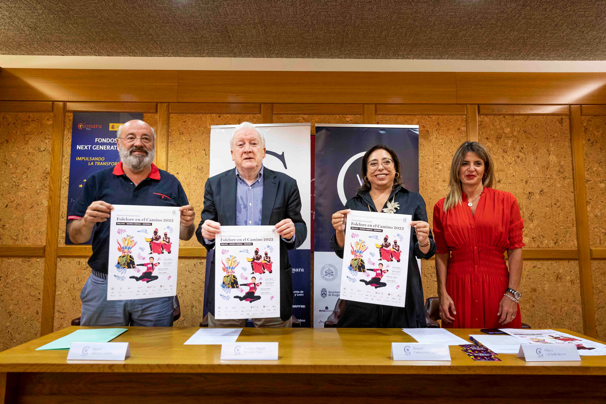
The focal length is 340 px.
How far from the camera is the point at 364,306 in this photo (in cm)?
207

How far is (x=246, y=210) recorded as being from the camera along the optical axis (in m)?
2.19

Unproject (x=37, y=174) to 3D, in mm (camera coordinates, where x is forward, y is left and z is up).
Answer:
(3750, 2967, 310)

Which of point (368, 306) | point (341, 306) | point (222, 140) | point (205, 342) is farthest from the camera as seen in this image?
point (222, 140)

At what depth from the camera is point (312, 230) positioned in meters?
3.62

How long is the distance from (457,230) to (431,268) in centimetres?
161

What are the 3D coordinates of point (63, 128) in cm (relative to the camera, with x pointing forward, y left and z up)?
(379, 271, 83)

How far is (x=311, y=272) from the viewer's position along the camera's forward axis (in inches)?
147

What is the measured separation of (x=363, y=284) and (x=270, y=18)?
2789 mm

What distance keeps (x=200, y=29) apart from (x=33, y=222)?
2.80m

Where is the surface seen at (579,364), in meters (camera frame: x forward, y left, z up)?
(1.28, -1.06, -0.62)

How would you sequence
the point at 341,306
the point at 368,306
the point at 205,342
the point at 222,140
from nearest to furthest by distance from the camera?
the point at 205,342 → the point at 368,306 → the point at 341,306 → the point at 222,140

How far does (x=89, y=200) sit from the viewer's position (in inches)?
84.7

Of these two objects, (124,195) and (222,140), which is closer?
(124,195)

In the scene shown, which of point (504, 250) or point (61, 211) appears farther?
point (61, 211)

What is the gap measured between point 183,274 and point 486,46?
4279 millimetres

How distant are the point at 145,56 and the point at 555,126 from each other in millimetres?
4899

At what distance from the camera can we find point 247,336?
1.68 metres

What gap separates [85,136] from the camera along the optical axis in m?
3.77

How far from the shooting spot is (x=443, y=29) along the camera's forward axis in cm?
349

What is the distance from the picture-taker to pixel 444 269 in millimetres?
2385

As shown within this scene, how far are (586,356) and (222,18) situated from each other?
3.69 meters
